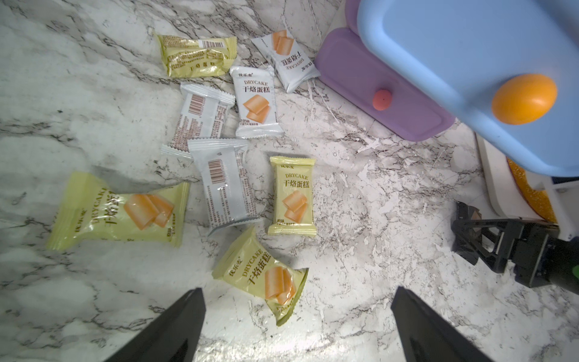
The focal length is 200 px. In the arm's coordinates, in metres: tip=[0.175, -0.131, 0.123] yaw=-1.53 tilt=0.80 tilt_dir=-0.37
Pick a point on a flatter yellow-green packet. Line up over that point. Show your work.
Flatter yellow-green packet: at (248, 268)
Spot straight below the gripper: (255, 270)
Error right in the picture ~ -0.007 m
Error up in the picture ~ 0.002 m
Picture right, in the arm's axes = (cos(yaw), sin(yaw)) = (cos(-1.53), sin(-1.53)) = (0.041, -0.999)
Picture up, in the arm's axes = (-sin(yaw), cos(yaw)) = (0.999, 0.041)
Move = error right * picture right + error up * picture up = -0.007 * (0.041, -0.999) + 0.002 * (0.999, 0.041) = (0.002, 0.007) m
Target = tip + move = (0.175, -0.131) + (0.002, 0.007) = (0.177, -0.124) m
Length of the move = sqrt(0.002**2 + 0.007**2) = 0.007 m
Already lined up (within 0.02 m)? 0.007 < 0.02, so yes
